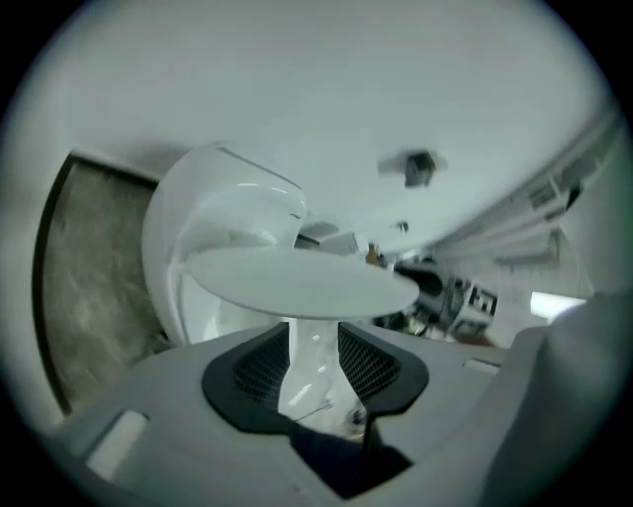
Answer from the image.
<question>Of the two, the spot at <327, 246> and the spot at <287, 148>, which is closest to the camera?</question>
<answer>the spot at <287, 148></answer>
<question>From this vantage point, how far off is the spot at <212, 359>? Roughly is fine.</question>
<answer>about 2 inches</answer>
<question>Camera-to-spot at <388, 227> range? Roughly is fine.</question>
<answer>about 63 inches</answer>
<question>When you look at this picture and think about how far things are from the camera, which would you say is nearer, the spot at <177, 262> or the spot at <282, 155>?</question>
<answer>the spot at <177, 262></answer>
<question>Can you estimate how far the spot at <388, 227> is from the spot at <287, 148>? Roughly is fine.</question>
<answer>about 57 inches</answer>
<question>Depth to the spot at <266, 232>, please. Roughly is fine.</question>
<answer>about 18 inches</answer>
